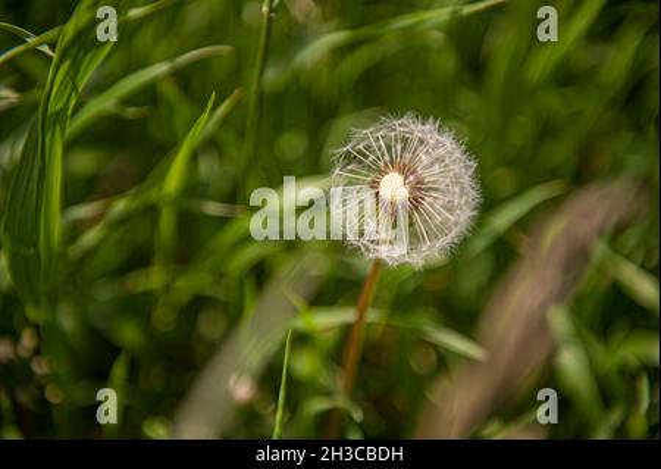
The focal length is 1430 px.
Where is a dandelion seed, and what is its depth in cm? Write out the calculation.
Location: (410, 188)
Endpoints: (382, 119), (435, 258)
Span in pixels = √((435 - 382)² + (258 - 119)²) = 149 px
Physical span ≈ 4.1 cm
Depth = focal length × physical span / span in pixels = 1430 × 4.1 / 149 = 39.3 cm
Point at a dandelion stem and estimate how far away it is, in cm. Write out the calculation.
Location: (354, 344)
Endpoints: (331, 437), (375, 259)
Span in pixels = √((375 - 331)² + (437 - 259)²) = 183 px
Physical span ≈ 5.3 cm
Depth = focal length × physical span / span in pixels = 1430 × 5.3 / 183 = 41.4 cm
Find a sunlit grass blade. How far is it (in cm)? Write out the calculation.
Location: (143, 190)
Endpoints: (72, 256), (238, 97)
Span in pixels = √((238 - 72)² + (256 - 97)²) = 230 px
Physical span ≈ 7.0 cm
Depth = focal length × physical span / span in pixels = 1430 × 7.0 / 230 = 43.5 cm
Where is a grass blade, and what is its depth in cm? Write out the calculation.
Location: (177, 185)
Endpoints: (157, 258), (212, 94)
Span in pixels = √((212 - 157)² + (258 - 94)²) = 173 px
Physical span ≈ 5.2 cm
Depth = focal length × physical span / span in pixels = 1430 × 5.2 / 173 = 43.0 cm
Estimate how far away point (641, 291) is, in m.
0.468
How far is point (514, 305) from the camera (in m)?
0.452
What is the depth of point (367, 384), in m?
0.472
